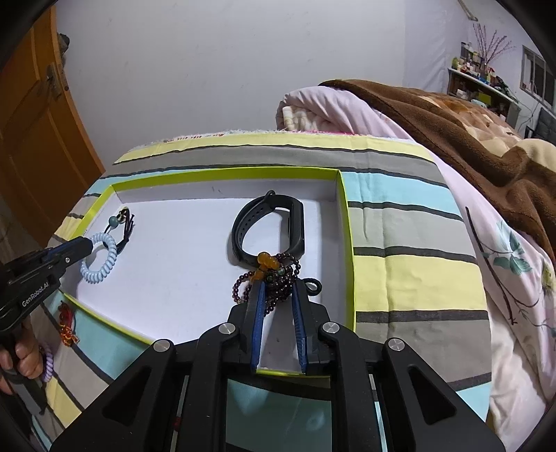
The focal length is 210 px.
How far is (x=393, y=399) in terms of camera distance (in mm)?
42

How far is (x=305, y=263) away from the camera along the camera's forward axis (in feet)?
0.493

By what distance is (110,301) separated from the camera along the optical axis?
0.140 m

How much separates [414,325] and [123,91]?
4.516 ft

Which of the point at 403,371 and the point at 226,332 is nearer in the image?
the point at 403,371

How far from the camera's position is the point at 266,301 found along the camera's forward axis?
122 millimetres

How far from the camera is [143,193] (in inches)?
8.54

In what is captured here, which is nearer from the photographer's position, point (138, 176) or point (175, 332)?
point (175, 332)

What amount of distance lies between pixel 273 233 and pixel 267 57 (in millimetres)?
1168

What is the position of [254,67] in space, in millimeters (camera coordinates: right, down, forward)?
(-117, -887, 889)

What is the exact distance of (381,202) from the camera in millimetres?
179

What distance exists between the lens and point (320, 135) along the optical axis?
0.276 m

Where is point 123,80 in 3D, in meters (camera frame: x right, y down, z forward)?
(-0.806, -0.809, 0.684)

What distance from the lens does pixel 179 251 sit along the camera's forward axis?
0.554 feet

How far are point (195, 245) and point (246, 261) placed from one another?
5.4cm

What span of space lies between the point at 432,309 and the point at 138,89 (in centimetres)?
134.0

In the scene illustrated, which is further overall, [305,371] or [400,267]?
[400,267]

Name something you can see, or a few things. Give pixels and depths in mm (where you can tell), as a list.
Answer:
- pale blue spiral hair tie (104, 257)
- teal bead (113, 221): 196 mm
- red knotted cord (66, 322)
- black wristband (275, 226): 176 mm
- purple spiral tie (47, 360)
